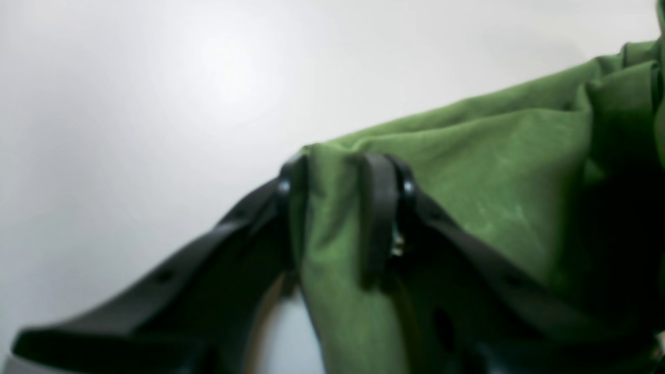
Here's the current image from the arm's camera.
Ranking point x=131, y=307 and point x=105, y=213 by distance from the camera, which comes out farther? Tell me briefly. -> It would be point x=105, y=213.
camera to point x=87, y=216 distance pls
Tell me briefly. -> Close to 12.4 cm.
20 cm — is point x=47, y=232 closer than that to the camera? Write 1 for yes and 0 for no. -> 1
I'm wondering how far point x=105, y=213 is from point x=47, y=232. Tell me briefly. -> It comes to 2.4 cm.
